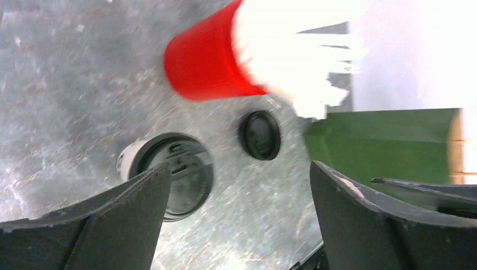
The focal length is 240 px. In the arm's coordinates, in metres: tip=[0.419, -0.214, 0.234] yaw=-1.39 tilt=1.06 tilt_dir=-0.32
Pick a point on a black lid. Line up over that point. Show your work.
Black lid: pixel (259, 130)
Where the gripper would land: (169, 155)
Offset right in the image ~ 0.220 m
Offset up in the image ~ 0.026 m
Image right, in the arm's axes = (cos(yaw), sin(yaw)) = (cos(-1.39), sin(-1.39)) = (0.180, -0.984)
Image up, in the arm's axes = (-sin(yaw), cos(yaw)) = (0.984, 0.180)
Move = offset right * image right + offset up * image up = 0.220 * (0.180, -0.984) + 0.026 * (0.984, 0.180) = (0.065, -0.212) m
Goal = tip + move = (0.419, -0.214) + (0.065, -0.212) = (0.484, -0.426) m
Length of the move = sqrt(0.065**2 + (-0.212)**2) = 0.222 m
Lined up already (within 0.02 m)? 0.222 >= 0.02, so no
